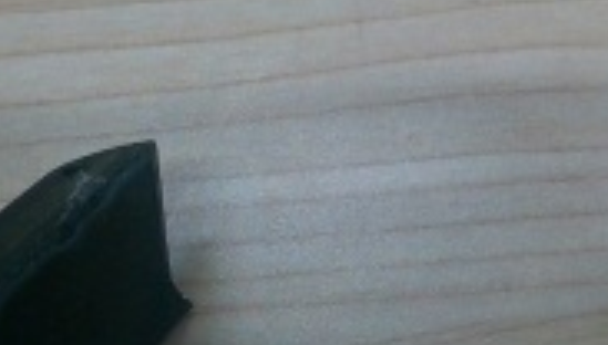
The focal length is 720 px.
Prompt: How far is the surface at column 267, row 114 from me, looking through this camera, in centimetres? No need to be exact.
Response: About 11 centimetres from the camera.

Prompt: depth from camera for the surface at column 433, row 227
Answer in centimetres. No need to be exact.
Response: Approximately 10 centimetres.

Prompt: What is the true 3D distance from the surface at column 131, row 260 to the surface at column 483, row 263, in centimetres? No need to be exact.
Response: Just about 5 centimetres.

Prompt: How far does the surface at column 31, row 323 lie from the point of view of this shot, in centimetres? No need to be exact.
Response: 7 centimetres.

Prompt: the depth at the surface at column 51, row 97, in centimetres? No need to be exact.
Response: The depth is 12 centimetres.

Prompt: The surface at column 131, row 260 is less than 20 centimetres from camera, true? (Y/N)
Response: Y.

